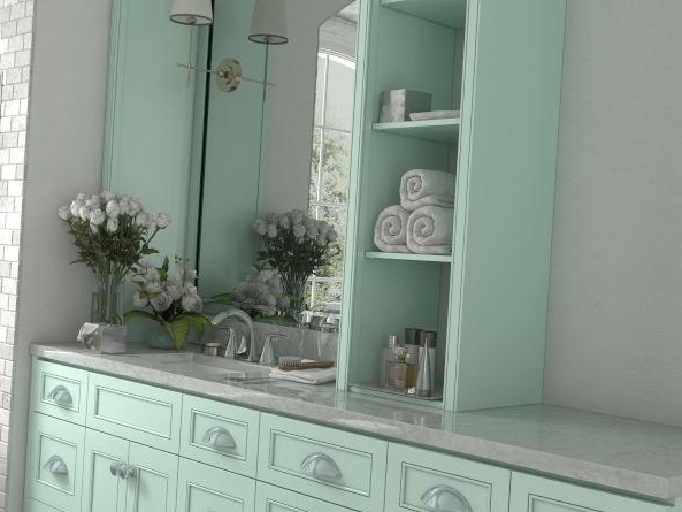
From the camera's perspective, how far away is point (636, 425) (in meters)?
2.93

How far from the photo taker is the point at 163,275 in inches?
168

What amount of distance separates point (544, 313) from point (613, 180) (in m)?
0.47

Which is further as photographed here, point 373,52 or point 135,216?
point 135,216

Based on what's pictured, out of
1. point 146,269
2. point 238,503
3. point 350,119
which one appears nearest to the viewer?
point 238,503

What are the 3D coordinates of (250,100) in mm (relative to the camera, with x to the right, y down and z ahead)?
(-390, -666, 4373)

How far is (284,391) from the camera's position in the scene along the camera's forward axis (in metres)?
3.18

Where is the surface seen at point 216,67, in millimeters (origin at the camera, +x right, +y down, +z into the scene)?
(-554, -841, 4546)

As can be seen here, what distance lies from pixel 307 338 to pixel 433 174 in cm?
111

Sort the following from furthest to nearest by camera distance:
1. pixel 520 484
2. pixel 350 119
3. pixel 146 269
1. pixel 146 269
2. pixel 350 119
3. pixel 520 484

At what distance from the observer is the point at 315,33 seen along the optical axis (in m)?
4.10

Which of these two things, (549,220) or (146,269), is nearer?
(549,220)

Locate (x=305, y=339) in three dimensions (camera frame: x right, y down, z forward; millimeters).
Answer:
(-142, 333, 4043)

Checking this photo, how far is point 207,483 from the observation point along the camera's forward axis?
3314 mm

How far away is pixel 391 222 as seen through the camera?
322 cm

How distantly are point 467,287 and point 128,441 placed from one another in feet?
4.71

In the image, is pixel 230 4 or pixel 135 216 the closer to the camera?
pixel 135 216

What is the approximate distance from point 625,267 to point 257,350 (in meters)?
1.55

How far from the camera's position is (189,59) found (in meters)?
4.33

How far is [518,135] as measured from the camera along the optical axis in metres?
3.12

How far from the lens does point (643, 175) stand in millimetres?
3053

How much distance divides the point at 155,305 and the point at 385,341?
1198 millimetres

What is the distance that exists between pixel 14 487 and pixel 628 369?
253 cm
